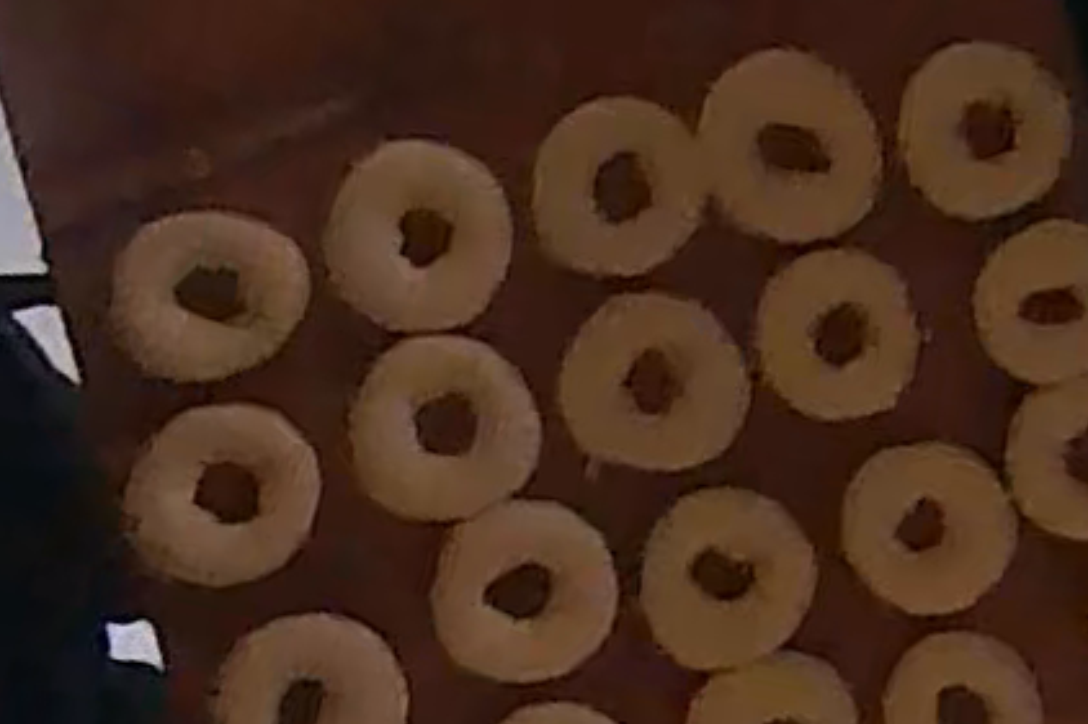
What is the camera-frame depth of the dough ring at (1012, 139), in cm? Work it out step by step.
Edges: (985, 43), (985, 222)
Physical size across the view ≈ 7.5 cm
Size in the image = 222 − 43 = 179 px
Focal length ≈ 1560 px
Depth = focal length × physical size / size in the image = 1560 × 7.5 / 179 = 65.4 cm
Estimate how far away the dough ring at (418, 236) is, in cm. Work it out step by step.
Edges: (415, 138), (415, 334)
Physical size across the view ≈ 7.8 cm
Size in the image = 334 − 138 = 196 px
Depth = focal length × physical size / size in the image = 1560 × 7.8 / 196 = 62.1 cm
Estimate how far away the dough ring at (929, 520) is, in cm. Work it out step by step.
Edges: (841, 531), (1018, 531)
Physical size across the view ≈ 7.3 cm
Size in the image = 1018 − 841 = 177 px
Depth = focal length × physical size / size in the image = 1560 × 7.3 / 177 = 64.3 cm
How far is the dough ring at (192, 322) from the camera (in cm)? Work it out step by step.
Edges: (110, 298), (309, 296)
Physical size across the view ≈ 7.7 cm
Size in the image = √((309 − 110)² + (298 − 296)²) = 199 px
Depth = focal length × physical size / size in the image = 1560 × 7.7 / 199 = 60.4 cm
